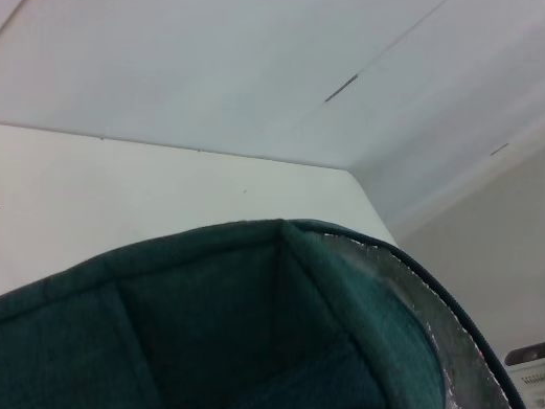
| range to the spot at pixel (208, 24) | 46.4 cm |
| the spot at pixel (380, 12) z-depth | 57.5 cm |
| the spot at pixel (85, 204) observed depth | 46.1 cm |
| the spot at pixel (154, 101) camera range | 51.8 cm |
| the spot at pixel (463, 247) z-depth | 172.4 cm |
